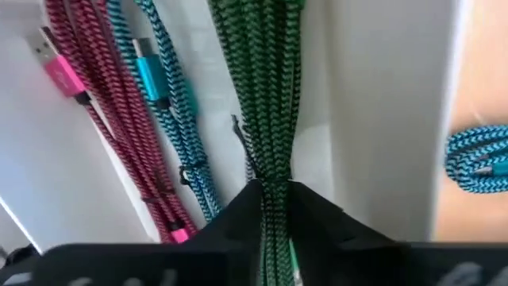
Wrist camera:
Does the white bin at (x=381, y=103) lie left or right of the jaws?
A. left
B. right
B.

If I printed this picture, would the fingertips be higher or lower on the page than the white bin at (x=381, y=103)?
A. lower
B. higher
A.

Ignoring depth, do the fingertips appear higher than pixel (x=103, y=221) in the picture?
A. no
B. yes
B.

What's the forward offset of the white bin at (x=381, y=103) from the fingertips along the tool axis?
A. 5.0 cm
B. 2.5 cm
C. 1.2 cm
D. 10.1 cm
B.

